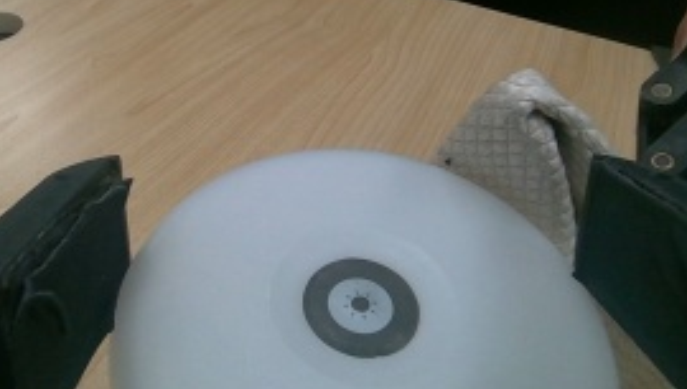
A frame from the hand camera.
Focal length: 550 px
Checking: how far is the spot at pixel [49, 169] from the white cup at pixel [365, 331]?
24.1 cm
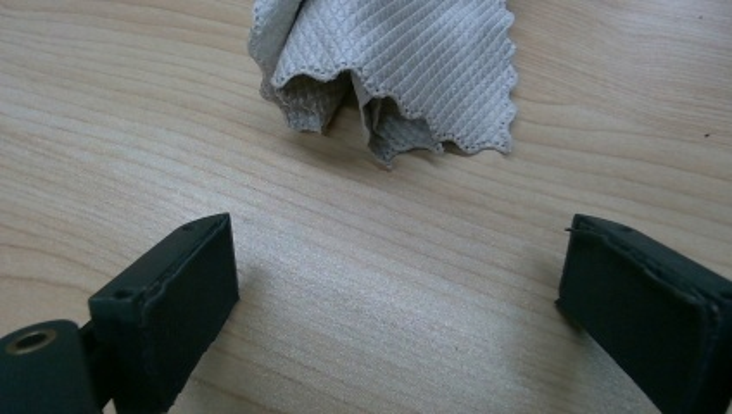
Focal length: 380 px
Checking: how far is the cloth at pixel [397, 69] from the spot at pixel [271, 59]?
3.4 cm
